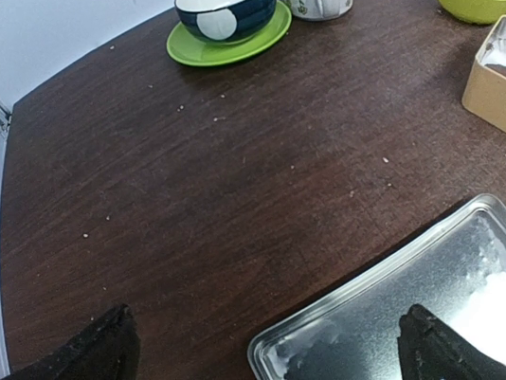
**How far forward of the tool tip is the metal tray at 475,268, along the tool axis? Give it in centimeters. Leave out the unit.**
6.3

**Is the metal tray at 475,268 leftward or rightward of the gripper?**
right

